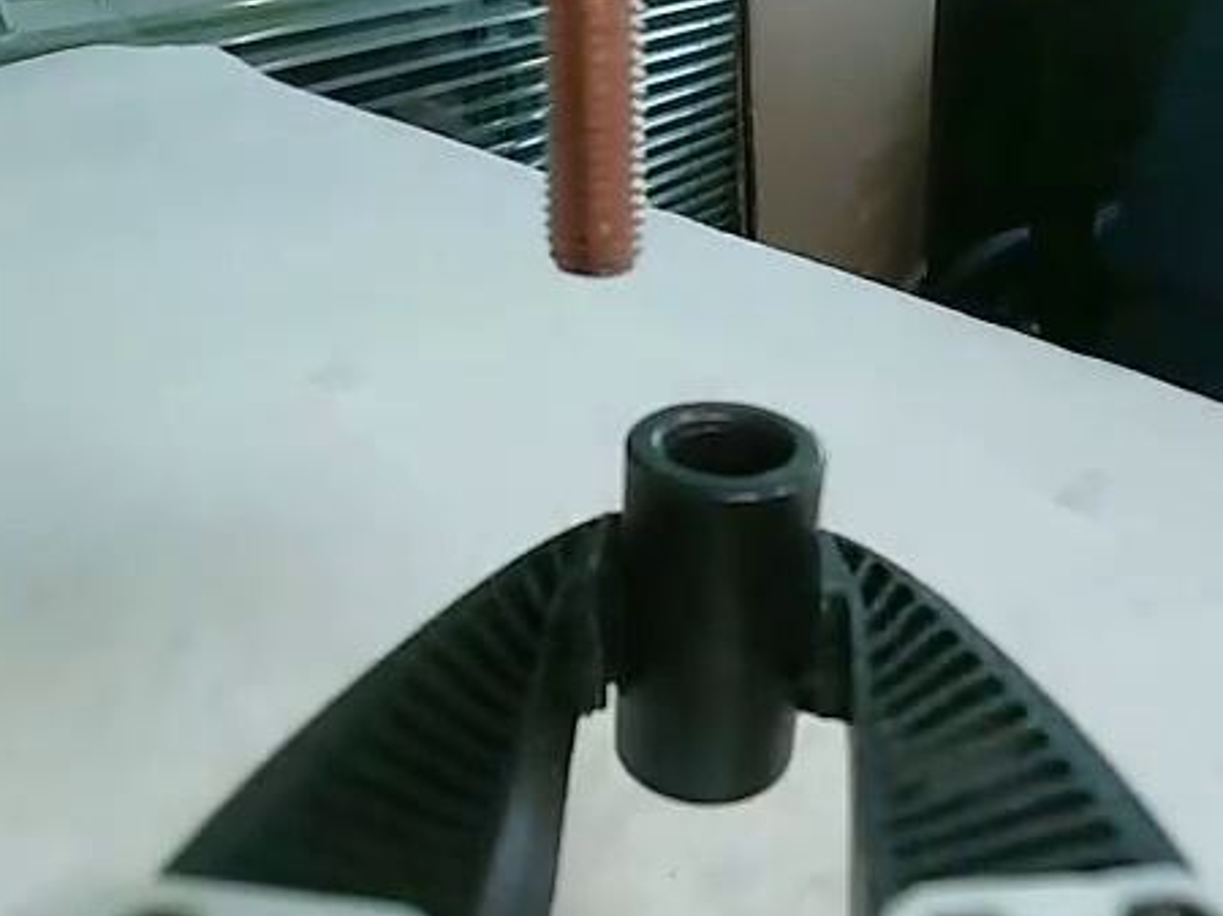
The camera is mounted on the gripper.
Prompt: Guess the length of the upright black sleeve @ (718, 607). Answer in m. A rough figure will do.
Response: Around 0.04m, longest side.

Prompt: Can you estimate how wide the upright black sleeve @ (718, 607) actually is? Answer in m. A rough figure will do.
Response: About 0.02m across.

